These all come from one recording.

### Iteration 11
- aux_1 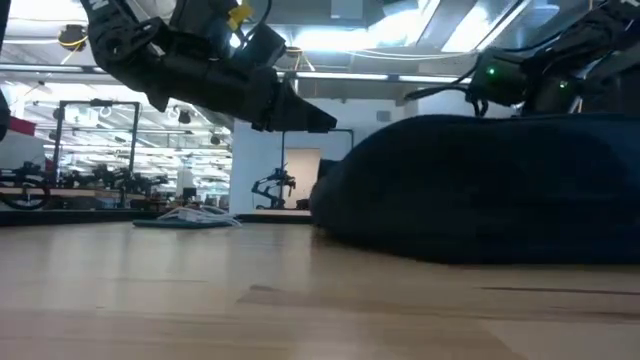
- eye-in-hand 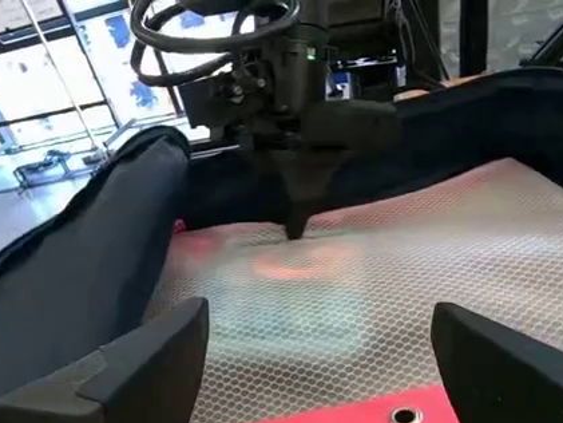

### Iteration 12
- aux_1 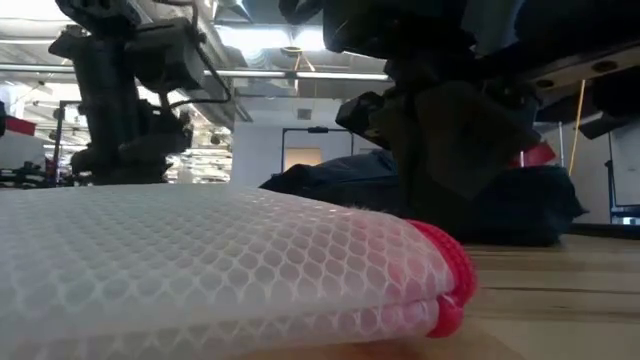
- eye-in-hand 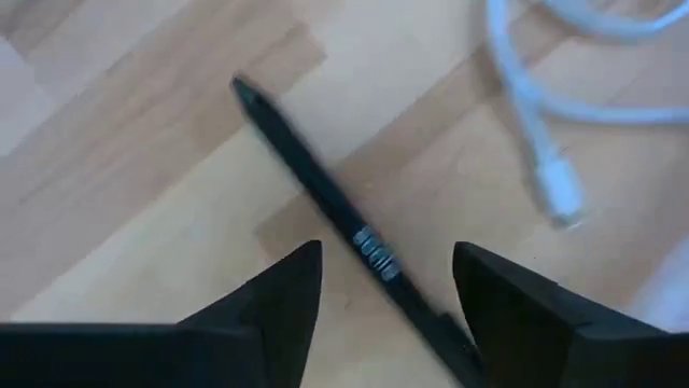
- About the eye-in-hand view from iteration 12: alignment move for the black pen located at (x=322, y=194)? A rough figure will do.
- Left by 18 millimetres, then up by 18 millimetres.
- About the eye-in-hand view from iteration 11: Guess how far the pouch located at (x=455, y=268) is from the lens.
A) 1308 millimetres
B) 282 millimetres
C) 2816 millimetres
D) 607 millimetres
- B) 282 millimetres
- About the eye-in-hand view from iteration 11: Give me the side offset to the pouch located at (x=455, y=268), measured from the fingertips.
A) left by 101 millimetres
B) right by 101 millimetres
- B) right by 101 millimetres
